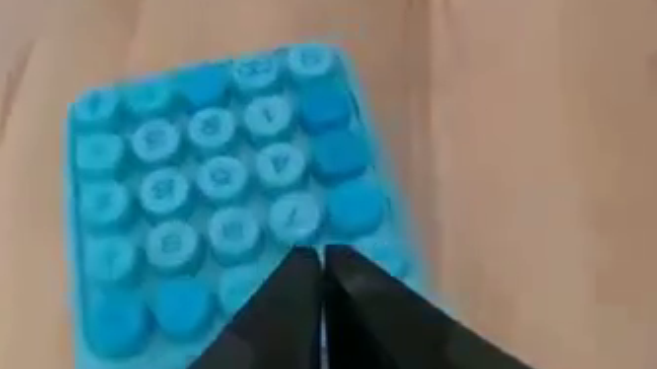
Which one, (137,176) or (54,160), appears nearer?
(137,176)

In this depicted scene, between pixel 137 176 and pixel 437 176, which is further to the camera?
pixel 437 176

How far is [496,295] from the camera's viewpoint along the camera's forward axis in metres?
0.220

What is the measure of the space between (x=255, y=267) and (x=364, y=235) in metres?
0.031

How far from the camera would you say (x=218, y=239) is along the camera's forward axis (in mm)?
178

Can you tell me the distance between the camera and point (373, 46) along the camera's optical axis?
0.267 m

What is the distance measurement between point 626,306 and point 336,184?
4.23 inches

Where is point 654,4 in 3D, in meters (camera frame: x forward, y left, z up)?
(0.280, -0.135, 0.075)

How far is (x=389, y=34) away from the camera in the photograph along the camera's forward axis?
0.271 m

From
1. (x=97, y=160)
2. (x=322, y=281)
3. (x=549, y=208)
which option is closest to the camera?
(x=322, y=281)

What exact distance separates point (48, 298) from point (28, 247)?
0.071 ft

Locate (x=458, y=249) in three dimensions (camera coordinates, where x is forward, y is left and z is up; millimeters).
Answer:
(227, -44, -22)

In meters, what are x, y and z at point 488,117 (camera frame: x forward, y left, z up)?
(0.253, -0.060, 0.026)

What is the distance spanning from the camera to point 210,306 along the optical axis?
0.170m

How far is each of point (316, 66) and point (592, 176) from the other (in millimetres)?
111

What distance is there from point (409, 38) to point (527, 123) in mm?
59

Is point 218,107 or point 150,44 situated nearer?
point 218,107

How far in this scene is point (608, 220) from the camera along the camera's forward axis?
23.4 cm

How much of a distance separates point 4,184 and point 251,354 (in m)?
0.202

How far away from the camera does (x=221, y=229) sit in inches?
7.08

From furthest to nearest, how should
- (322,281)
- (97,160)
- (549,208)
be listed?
(549,208) → (97,160) → (322,281)

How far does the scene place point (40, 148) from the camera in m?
0.241

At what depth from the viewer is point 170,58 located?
0.263 m
